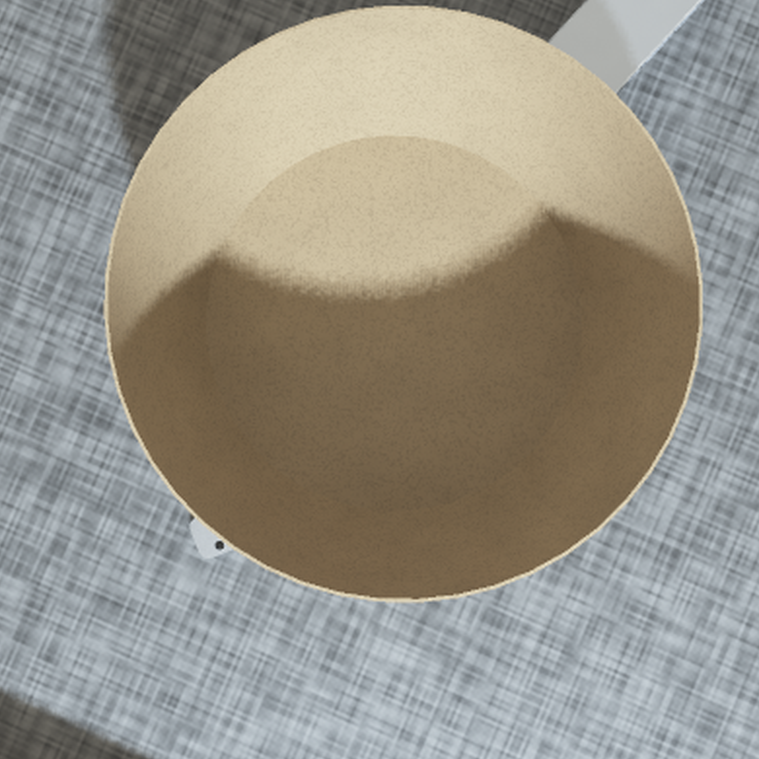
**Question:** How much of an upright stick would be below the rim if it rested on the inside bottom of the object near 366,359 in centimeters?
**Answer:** about 9cm

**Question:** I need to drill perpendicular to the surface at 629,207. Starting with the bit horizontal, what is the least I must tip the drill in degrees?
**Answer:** about 11°

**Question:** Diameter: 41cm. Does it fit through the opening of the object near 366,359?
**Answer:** no

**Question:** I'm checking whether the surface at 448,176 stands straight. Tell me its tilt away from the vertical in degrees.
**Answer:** about 90°

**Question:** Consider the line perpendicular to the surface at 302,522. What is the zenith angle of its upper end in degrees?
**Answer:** about 74°

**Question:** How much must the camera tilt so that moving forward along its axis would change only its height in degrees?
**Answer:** about 2°

